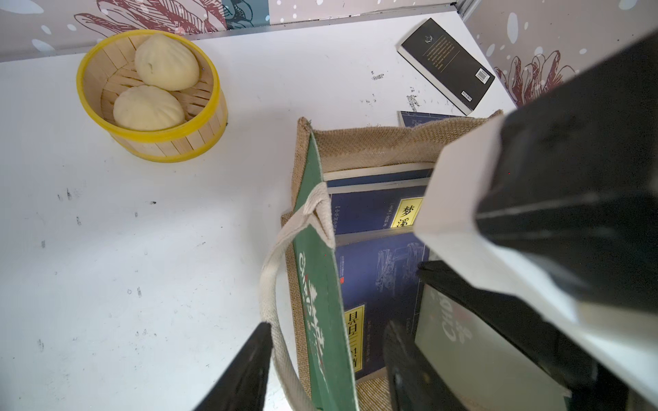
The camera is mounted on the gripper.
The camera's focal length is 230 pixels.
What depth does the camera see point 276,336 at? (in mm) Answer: Around 156 mm.
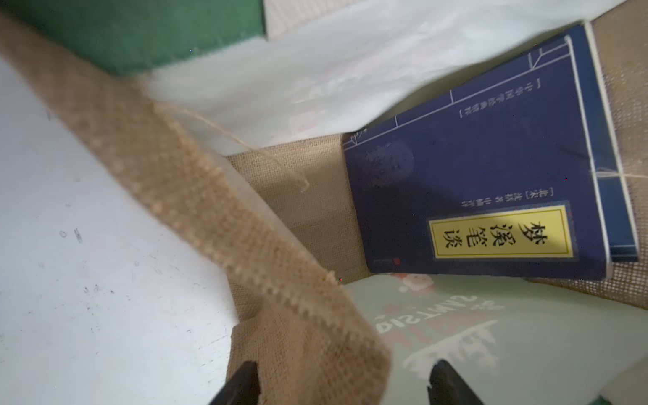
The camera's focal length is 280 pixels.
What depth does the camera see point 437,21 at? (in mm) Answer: Around 119 mm.
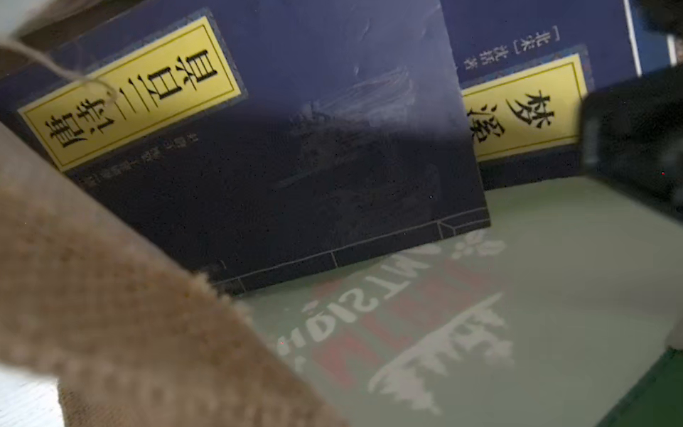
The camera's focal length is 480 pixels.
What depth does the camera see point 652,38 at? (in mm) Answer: Around 171 mm.
